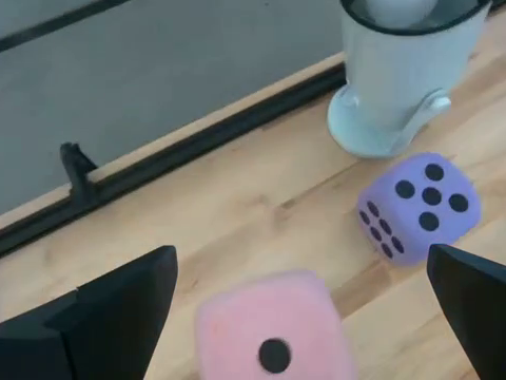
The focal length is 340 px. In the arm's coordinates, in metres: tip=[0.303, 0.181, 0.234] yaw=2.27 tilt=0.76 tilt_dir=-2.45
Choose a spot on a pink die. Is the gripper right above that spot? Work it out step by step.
Pink die: at (270, 337)
Where the gripper would land: (294, 289)
Gap right in the picture ≈ -0.013 m
Gap up in the picture ≈ -0.025 m
Picture right, in the arm's axes = (cos(yaw), sin(yaw)) = (cos(2.27), sin(2.27)) = (-0.644, 0.765)
Picture up, in the arm's axes = (-sin(yaw), cos(yaw)) = (-0.765, -0.644)
Move = gap right · picture right + gap up · picture up = -0.013 · (-0.644, 0.765) + (-0.025) · (-0.765, -0.644) = (0.027, 0.006) m
Target = tip + move = (0.303, 0.181) + (0.027, 0.006) = (0.330, 0.187) m
Length of the move = √(0.027² + 0.006²) = 0.028 m
Lined up (within 0.02 m)? 0.028 ≥ 0.02, so no
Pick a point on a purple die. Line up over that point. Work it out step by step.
Purple die: at (417, 209)
Where the gripper would land: (294, 289)
Gap right in the picture ≈ 0.109 m
Gap up in the picture ≈ 0.075 m
Picture right, in the arm's axes = (cos(yaw), sin(yaw)) = (cos(2.27), sin(2.27)) = (-0.644, 0.765)
Picture up, in the arm's axes = (-sin(yaw), cos(yaw)) = (-0.765, -0.644)
Move = gap right · picture right + gap up · picture up = 0.109 · (-0.644, 0.765) + 0.075 · (-0.765, -0.644) = (-0.128, 0.035) m
Target = tip + move = (0.303, 0.181) + (-0.128, 0.035) = (0.175, 0.216) m
Length of the move = √((-0.128)² + 0.035²) = 0.133 m
Lined up already (within 0.02 m)? 0.133 ≥ 0.02, so no
